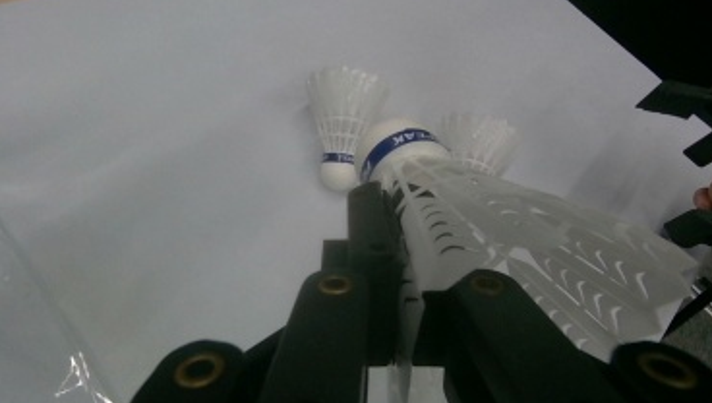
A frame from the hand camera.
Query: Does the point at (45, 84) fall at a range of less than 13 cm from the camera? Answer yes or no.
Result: No.
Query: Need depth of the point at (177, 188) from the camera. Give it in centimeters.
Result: Roughly 27.2 cm.
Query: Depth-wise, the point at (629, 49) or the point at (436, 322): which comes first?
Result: The point at (436, 322).
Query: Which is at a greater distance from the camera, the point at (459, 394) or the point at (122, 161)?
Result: The point at (122, 161).
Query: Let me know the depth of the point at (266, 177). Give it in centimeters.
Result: Roughly 29.3 cm.
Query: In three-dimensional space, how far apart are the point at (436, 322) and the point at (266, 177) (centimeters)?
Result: Roughly 23.5 cm.
